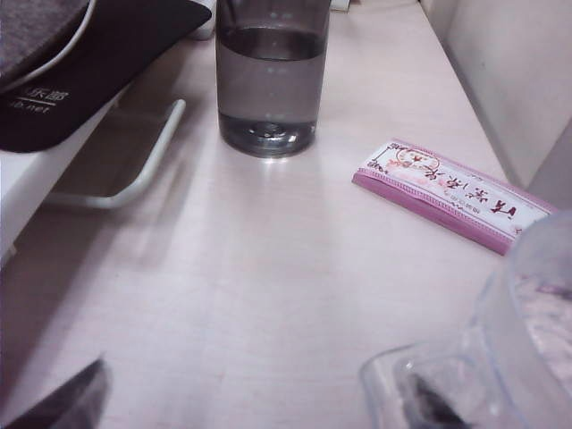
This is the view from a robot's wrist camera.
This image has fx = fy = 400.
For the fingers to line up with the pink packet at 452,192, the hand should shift 105 mm right.
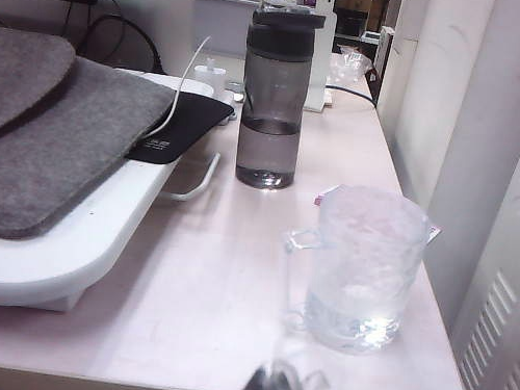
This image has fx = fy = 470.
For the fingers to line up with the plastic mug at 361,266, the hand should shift 40 mm right.
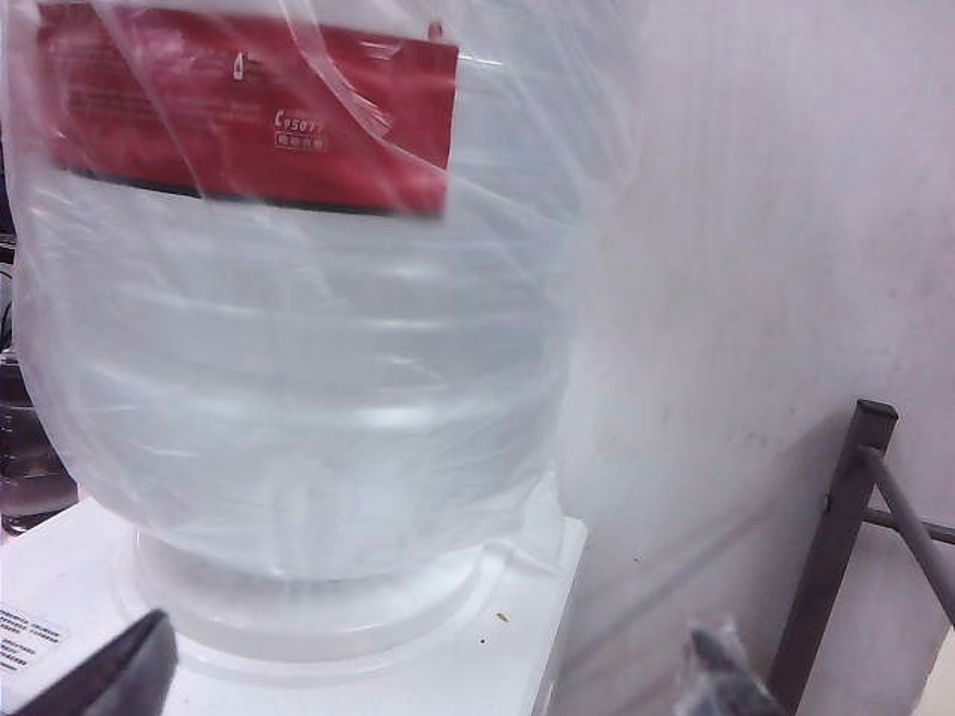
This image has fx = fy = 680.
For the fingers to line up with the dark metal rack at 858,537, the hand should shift 241 mm right.
